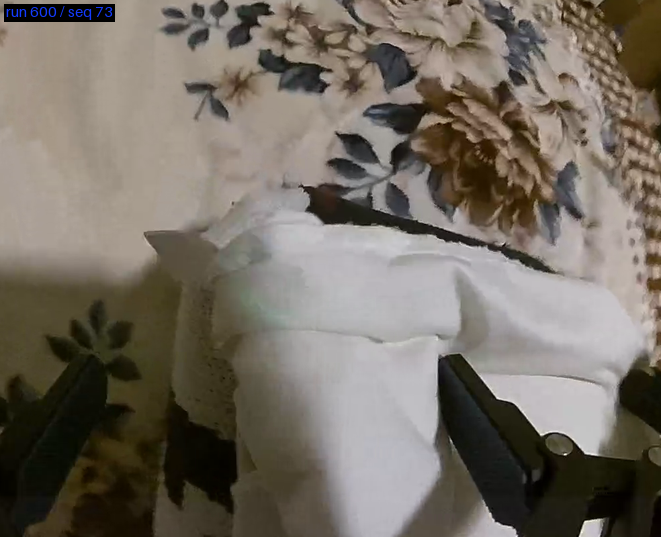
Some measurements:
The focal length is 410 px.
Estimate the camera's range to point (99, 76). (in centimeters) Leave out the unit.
19.2

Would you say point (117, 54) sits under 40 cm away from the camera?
Yes

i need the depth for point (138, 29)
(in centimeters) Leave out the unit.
20.2

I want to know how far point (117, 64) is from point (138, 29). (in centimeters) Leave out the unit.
2.9

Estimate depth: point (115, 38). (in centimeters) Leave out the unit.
19.8

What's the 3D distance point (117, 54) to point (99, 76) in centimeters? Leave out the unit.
1.9

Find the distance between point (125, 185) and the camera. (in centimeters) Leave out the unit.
19.0

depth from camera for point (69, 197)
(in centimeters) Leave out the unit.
17.9

